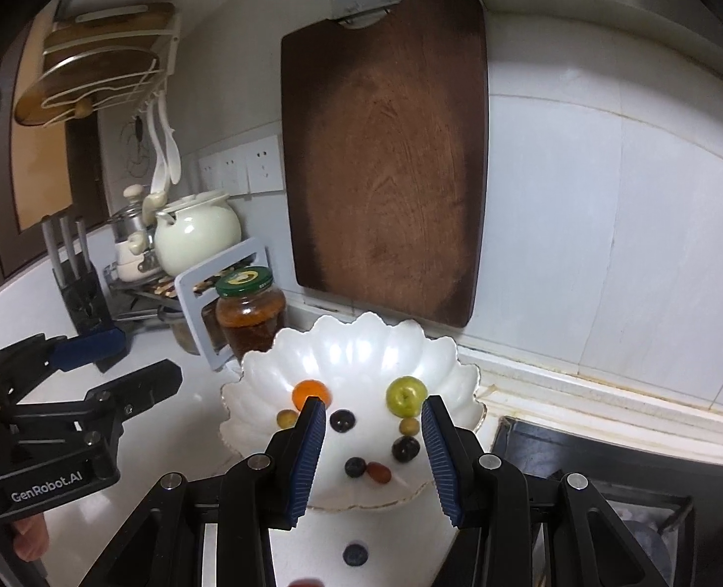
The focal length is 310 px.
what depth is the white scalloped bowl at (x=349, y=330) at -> Approx. 42.4cm.
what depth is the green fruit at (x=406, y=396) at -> Approx. 31.4cm.
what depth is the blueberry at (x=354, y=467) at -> Approx. 26.1cm.
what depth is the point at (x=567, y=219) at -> Approx. 25.5cm.
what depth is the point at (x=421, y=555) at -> Approx. 18.8cm.
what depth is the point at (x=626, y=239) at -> Approx. 22.2cm.
